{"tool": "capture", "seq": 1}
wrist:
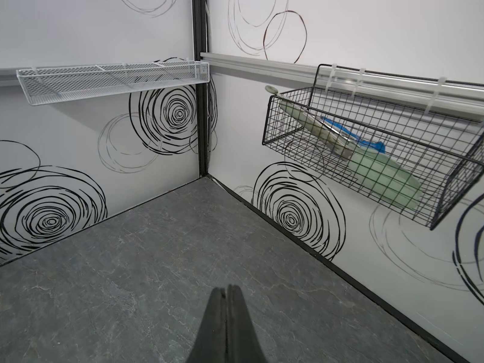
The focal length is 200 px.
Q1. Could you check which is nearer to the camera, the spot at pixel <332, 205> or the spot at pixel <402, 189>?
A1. The spot at pixel <402, 189>, I think.

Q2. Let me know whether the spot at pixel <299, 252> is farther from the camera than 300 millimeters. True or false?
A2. true

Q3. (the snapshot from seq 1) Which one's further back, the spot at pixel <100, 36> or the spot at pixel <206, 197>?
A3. That's the spot at pixel <206, 197>.

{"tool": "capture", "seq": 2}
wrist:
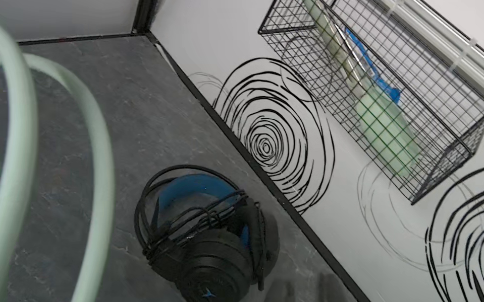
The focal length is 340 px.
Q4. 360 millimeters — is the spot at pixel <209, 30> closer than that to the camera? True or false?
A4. false

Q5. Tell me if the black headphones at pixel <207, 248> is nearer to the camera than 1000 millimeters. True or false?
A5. true

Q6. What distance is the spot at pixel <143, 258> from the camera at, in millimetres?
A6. 532 millimeters, roughly.

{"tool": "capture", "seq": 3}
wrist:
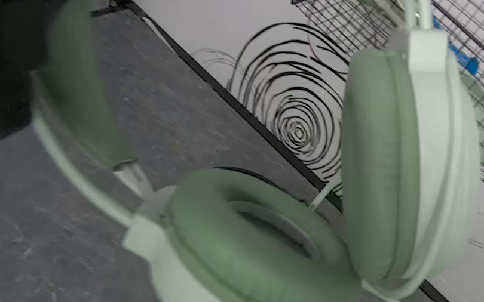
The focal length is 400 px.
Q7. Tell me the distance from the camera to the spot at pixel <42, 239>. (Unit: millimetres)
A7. 510 millimeters or so.

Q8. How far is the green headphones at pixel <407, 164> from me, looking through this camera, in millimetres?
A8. Estimated at 142 millimeters.

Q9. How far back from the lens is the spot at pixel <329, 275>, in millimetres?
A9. I'd estimate 173 millimeters.

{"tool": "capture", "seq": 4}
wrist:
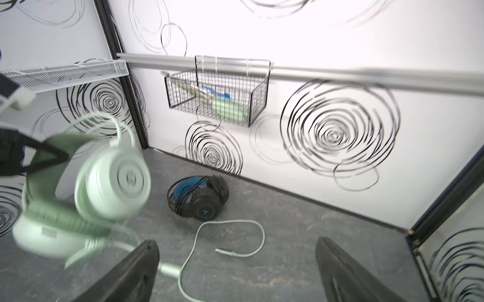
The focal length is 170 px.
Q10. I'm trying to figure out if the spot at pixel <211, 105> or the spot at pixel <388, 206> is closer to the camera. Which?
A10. The spot at pixel <211, 105> is in front.

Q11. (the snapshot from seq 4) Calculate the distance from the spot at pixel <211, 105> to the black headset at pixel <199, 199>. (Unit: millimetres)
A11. Close to 261 millimeters.

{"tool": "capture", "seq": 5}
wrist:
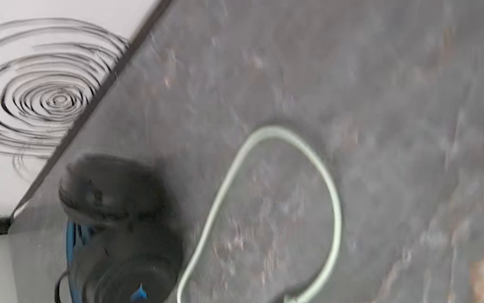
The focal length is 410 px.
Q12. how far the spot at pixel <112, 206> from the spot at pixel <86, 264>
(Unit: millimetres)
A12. Roughly 51 millimeters in a straight line.

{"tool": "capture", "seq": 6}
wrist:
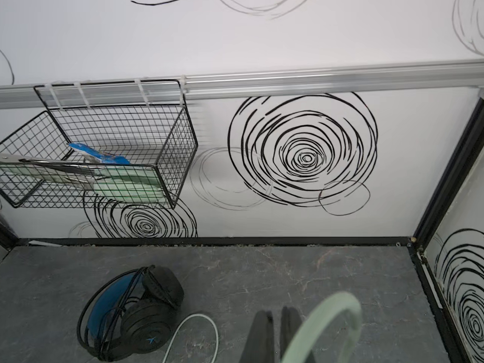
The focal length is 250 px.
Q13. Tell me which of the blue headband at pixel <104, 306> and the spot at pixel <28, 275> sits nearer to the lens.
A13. The nearer one is the blue headband at pixel <104, 306>.

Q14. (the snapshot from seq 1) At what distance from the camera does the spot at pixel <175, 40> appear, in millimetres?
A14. Its depth is about 612 millimeters.

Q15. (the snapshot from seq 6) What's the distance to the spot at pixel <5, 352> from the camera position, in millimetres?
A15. Roughly 619 millimeters.

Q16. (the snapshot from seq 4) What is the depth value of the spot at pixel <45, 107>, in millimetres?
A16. About 583 millimeters from the camera.

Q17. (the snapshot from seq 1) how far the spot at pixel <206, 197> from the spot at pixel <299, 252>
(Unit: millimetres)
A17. Close to 355 millimeters.

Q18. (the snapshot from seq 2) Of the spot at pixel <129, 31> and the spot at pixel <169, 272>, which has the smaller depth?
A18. The nearer one is the spot at pixel <169, 272>.

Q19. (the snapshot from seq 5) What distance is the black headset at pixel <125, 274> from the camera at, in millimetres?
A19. Somewhere near 335 millimeters.

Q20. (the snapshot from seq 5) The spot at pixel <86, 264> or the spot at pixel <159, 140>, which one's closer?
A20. The nearer one is the spot at pixel <86, 264>.

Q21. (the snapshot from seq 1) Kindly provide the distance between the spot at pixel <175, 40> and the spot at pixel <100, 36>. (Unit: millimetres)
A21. They're about 212 millimeters apart.

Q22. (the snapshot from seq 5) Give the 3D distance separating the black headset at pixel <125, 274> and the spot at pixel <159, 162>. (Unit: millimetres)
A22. 121 millimeters or so.

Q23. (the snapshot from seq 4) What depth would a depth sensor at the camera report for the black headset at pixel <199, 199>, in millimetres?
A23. Estimated at 509 millimeters.

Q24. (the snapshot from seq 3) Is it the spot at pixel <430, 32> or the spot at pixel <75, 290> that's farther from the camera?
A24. Probably the spot at pixel <75, 290>.

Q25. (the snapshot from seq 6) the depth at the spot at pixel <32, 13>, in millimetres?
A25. I'd estimate 443 millimeters.

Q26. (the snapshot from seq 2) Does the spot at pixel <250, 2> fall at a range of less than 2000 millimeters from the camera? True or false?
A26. true

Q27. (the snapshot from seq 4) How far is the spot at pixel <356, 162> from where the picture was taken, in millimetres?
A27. I'd estimate 535 millimeters.

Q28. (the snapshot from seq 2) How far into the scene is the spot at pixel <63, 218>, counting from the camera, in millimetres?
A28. 525 millimeters.

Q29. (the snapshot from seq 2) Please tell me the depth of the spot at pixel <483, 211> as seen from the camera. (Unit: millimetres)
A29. About 459 millimeters.

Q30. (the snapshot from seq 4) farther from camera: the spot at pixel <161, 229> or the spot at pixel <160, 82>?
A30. The spot at pixel <160, 82>, by depth.

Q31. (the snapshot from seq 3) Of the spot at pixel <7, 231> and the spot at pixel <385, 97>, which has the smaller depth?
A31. It looks like the spot at pixel <385, 97> is nearer.

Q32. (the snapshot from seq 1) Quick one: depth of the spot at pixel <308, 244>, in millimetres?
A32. Close to 645 millimeters.

